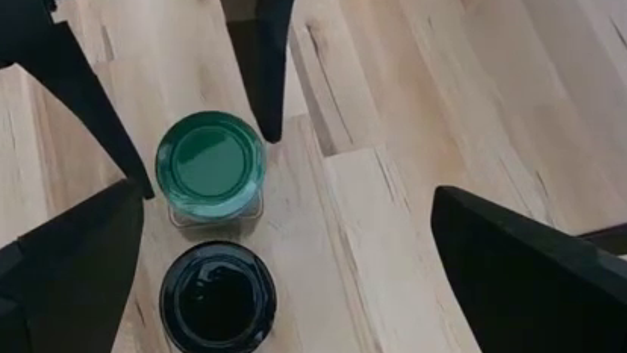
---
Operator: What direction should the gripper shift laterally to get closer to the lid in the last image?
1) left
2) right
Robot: 1)
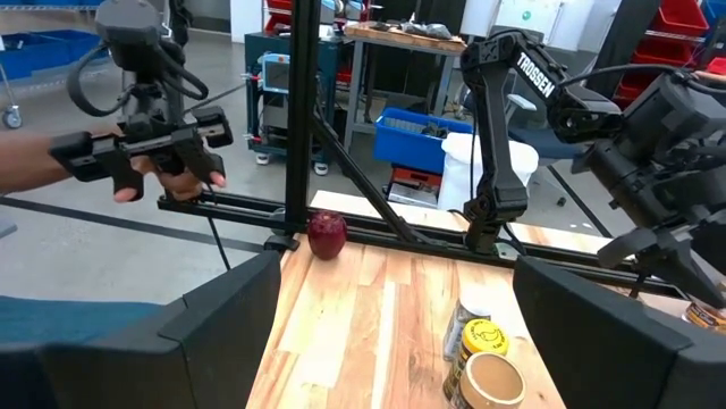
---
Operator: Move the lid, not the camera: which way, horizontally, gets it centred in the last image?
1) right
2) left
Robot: 2)
